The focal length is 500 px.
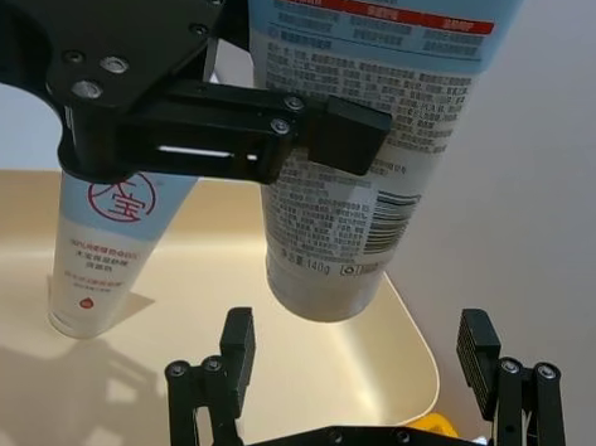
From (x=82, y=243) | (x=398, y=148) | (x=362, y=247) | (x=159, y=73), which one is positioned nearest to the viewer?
(x=159, y=73)

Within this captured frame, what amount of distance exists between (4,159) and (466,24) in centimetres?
46.1

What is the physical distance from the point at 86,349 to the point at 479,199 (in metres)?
0.322

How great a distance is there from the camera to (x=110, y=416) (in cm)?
34.9

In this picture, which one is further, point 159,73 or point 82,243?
point 82,243

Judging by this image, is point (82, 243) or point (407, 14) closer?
point (407, 14)

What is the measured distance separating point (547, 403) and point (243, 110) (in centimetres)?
11.3

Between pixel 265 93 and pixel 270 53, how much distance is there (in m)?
0.013

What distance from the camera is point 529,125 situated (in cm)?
35.0

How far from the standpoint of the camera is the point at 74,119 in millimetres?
101

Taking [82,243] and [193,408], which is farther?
[82,243]

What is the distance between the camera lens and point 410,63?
116 mm

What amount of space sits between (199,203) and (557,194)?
11.92 inches

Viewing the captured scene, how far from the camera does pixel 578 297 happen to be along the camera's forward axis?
1.058ft

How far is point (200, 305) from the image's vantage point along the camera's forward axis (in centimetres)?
44.6

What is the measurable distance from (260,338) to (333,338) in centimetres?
7.8

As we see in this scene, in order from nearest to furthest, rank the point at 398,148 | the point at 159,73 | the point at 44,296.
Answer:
the point at 159,73, the point at 398,148, the point at 44,296

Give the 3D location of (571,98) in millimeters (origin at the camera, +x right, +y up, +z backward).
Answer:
(186, 85, -325)

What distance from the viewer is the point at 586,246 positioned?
0.318 m

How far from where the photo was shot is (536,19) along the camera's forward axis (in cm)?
34.5

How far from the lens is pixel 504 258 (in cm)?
36.9

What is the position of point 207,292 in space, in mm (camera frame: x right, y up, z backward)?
(-82, -64, -459)

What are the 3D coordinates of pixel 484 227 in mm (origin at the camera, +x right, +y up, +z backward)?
(147, -4, -383)
